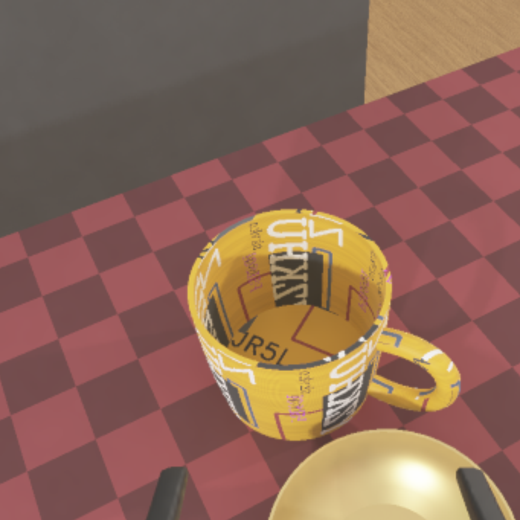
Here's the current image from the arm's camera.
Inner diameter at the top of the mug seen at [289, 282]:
3.1in
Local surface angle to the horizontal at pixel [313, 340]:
0 degrees
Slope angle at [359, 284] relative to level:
87 degrees
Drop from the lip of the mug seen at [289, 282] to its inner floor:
2.5in
